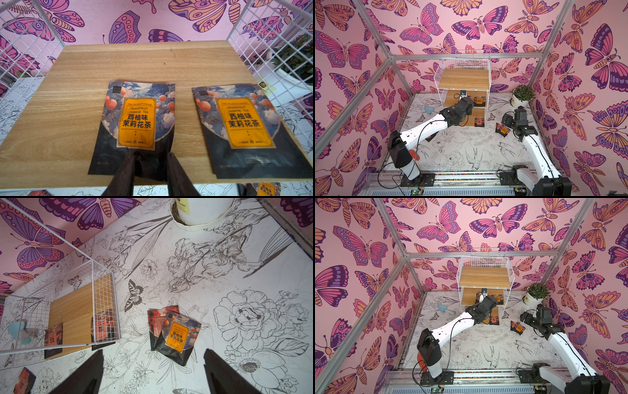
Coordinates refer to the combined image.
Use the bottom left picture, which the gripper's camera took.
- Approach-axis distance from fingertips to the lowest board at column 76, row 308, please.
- 246 millimeters
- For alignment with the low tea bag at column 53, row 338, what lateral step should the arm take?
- left by 335 millimeters
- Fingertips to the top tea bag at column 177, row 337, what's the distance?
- 158 millimeters
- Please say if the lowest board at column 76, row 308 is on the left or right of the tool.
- left
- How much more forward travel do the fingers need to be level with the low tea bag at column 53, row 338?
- 199 millimeters
